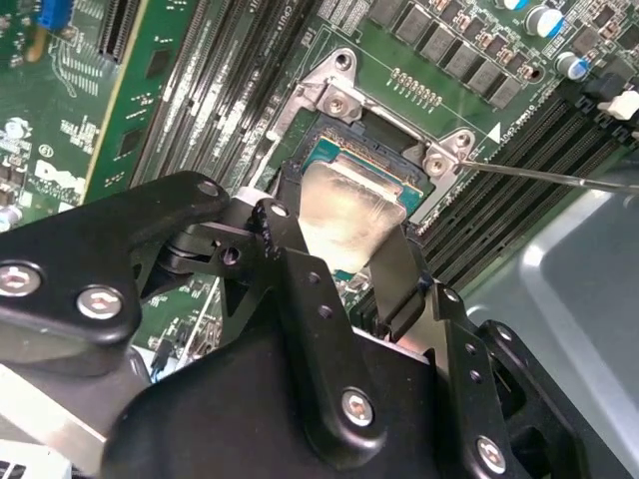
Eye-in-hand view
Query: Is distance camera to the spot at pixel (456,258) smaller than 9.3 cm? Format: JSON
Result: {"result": false}
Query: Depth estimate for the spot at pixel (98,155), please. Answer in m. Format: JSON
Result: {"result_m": 0.120}
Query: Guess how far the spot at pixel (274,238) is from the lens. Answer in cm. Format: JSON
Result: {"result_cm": 9.8}
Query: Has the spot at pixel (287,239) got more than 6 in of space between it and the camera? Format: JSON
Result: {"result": false}
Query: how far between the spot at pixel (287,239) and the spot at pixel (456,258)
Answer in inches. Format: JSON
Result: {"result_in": 4.5}
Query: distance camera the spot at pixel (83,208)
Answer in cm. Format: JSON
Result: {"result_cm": 7.6}
